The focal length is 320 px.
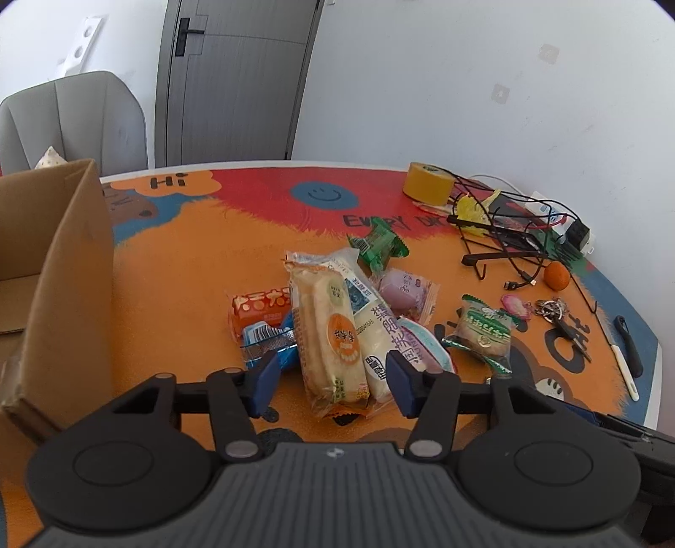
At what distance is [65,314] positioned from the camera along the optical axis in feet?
0.329

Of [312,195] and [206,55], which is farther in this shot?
[206,55]

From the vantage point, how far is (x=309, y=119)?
165.7 centimetres

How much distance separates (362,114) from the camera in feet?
4.004

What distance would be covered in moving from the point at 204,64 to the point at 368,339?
5.927 ft

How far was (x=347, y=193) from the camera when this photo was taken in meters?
0.443

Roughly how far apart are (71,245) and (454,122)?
996mm

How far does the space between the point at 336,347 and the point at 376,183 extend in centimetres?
40.0

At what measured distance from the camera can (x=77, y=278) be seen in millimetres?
124

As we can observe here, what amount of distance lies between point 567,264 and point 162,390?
24.81 inches

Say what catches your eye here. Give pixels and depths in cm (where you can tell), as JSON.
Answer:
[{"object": "open cardboard box", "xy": [63, 274], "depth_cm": 10.6}, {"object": "grey chair", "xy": [76, 122]}, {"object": "yellow tape roll", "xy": [428, 183], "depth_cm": 46.3}, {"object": "wire stand", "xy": [498, 236]}, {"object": "orange mat", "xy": [182, 295], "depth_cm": 22.8}]

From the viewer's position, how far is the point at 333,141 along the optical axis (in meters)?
1.470

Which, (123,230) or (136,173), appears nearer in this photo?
(123,230)

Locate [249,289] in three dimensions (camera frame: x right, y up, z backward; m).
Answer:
(-0.069, -0.005, -0.250)

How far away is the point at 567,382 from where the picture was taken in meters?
0.238

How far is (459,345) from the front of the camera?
9.31 inches

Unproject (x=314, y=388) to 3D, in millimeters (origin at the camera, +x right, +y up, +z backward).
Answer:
(-10, -56, -158)

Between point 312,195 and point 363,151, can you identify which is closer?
point 312,195
